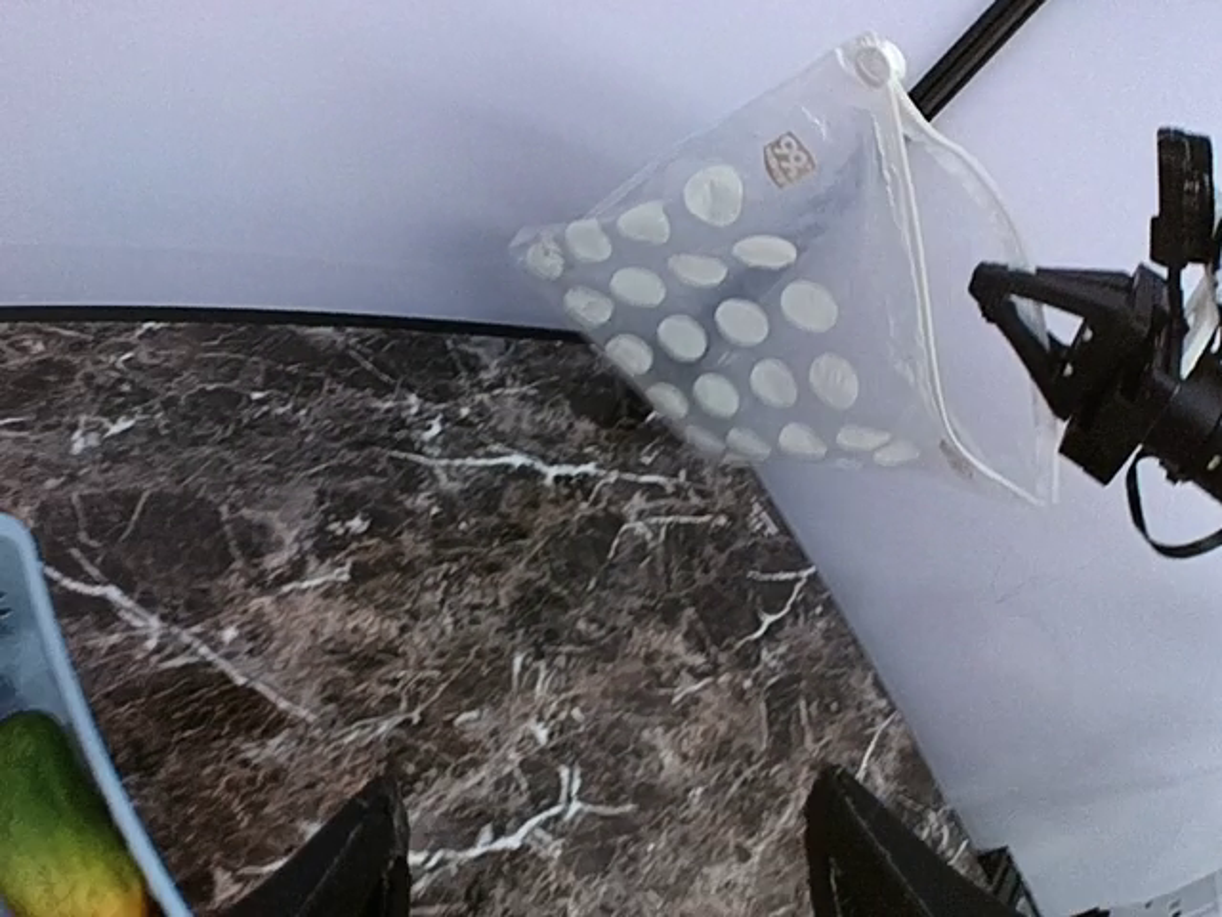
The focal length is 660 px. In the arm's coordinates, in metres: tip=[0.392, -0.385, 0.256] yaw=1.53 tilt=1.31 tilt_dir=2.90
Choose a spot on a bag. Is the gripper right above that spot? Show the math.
Bag: at (745, 325)
Where the gripper would land: (294, 905)
Gap right in the picture ~ 0.098 m
Gap up in the picture ~ 0.249 m
Picture right, in the arm's axes = (cos(yaw), sin(yaw)) = (cos(1.53), sin(1.53)) = (0.041, 0.999)
Picture up, in the arm's axes = (-sin(yaw), cos(yaw)) = (-0.999, 0.041)
Move = gap right * picture right + gap up * picture up = 0.098 * (0.041, 0.999) + 0.249 * (-0.999, 0.041) = (-0.245, 0.108) m
Target = tip + move = (0.392, -0.385) + (-0.245, 0.108) = (0.147, -0.277) m
Length of the move = sqrt((-0.245)**2 + 0.108**2) = 0.268 m
Lined up (within 0.02 m)? 0.268 >= 0.02, so no
